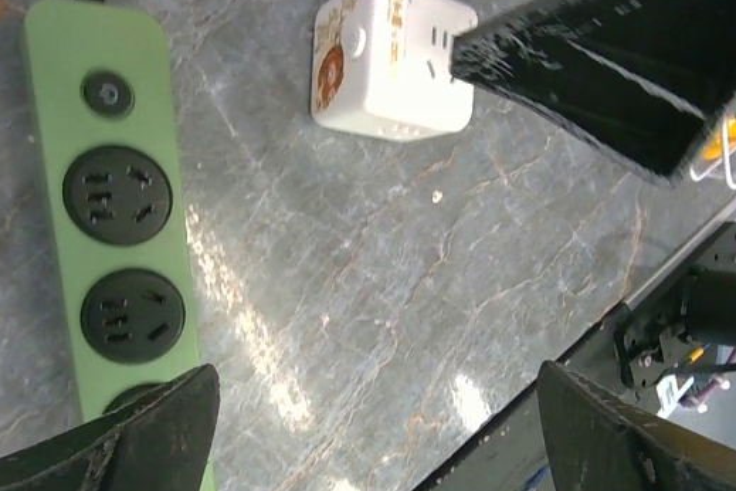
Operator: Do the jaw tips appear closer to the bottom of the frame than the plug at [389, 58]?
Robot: Yes
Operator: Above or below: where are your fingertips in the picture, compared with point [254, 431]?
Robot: Above
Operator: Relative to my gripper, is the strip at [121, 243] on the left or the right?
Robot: Left
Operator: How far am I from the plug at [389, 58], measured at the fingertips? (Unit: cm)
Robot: 14.1 centimeters
